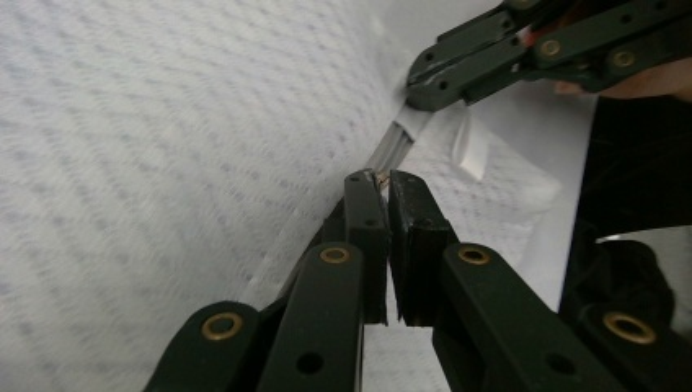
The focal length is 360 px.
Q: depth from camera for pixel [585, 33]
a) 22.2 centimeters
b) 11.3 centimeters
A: b
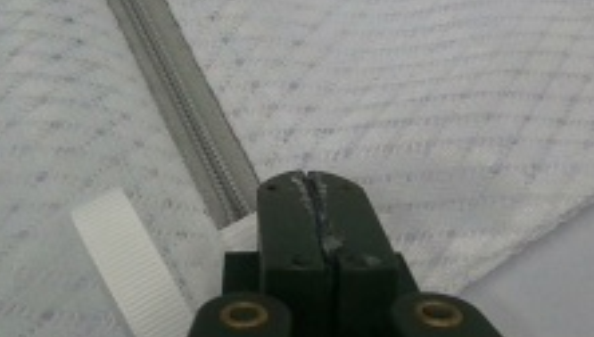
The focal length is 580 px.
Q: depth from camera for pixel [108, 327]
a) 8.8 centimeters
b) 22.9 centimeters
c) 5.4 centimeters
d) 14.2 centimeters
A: a
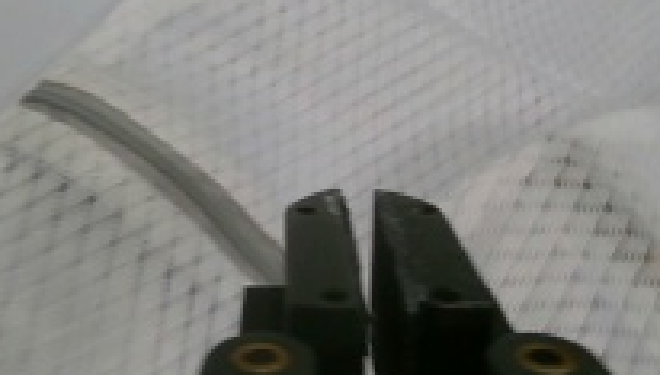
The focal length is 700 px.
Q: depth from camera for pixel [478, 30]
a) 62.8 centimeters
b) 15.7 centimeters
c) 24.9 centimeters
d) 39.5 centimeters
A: c
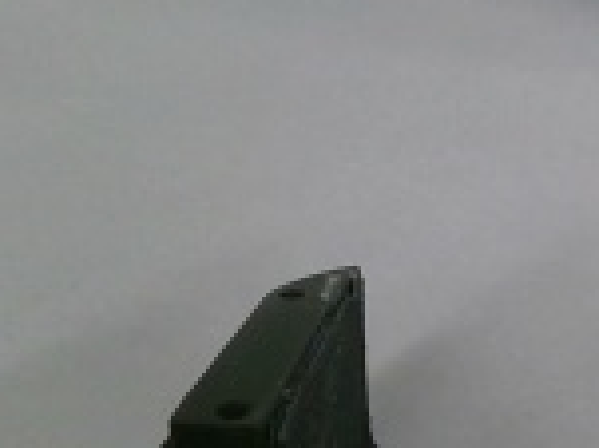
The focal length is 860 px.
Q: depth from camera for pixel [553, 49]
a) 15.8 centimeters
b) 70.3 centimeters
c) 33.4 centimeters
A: a
